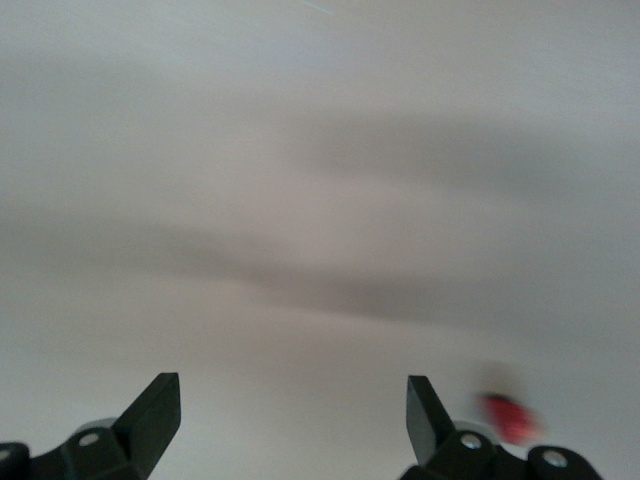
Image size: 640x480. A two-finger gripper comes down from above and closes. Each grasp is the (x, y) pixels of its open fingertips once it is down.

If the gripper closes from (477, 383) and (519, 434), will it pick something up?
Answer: Yes

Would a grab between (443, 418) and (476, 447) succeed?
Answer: No

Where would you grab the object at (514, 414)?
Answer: [[470, 420], [535, 397]]

